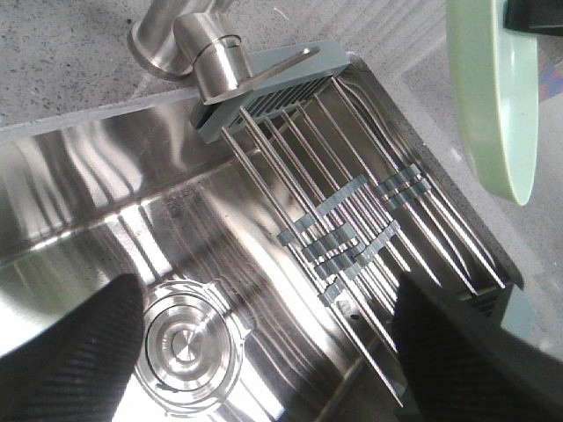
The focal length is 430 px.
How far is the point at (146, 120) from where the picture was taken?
The camera is 31.8 centimeters from the point at (146, 120).
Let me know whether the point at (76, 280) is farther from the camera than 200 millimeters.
Yes
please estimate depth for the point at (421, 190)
51.3 centimeters, roughly.
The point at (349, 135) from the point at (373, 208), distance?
About 9.9 centimeters, straight-line.
